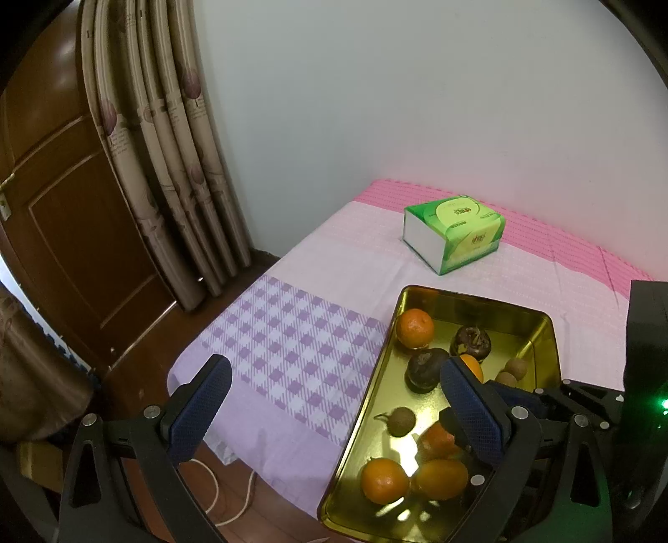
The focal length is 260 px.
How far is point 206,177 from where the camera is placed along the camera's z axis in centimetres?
87.9

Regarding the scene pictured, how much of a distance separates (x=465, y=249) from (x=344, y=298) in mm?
179

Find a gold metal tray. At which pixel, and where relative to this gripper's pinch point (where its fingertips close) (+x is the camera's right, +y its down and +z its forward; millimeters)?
[480,303], offset (151, -13, 106)

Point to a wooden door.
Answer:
[62, 230]

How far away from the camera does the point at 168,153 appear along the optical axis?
681mm

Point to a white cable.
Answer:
[217, 489]

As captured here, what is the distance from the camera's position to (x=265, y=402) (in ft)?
0.758

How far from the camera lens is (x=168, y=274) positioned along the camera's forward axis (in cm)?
86.5

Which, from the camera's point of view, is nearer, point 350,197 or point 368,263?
point 368,263

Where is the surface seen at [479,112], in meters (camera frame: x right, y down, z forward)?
(0.284, -0.335, 0.365)

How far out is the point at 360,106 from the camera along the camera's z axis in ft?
1.634

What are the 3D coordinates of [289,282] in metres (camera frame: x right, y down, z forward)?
(-0.064, 0.000, 0.355)

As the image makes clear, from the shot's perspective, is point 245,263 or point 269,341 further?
point 245,263

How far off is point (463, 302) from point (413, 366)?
88 mm

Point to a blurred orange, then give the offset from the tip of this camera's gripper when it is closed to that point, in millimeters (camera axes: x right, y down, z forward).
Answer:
[436, 439], offset (80, 89, 34)

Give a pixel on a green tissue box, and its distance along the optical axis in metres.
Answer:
(453,238), 0.297 metres

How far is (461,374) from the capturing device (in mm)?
91

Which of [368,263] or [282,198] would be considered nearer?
[368,263]

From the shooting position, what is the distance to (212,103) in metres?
0.716

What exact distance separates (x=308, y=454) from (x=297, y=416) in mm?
40

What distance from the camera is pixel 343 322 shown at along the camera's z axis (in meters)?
0.295

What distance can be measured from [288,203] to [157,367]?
2.790 feet
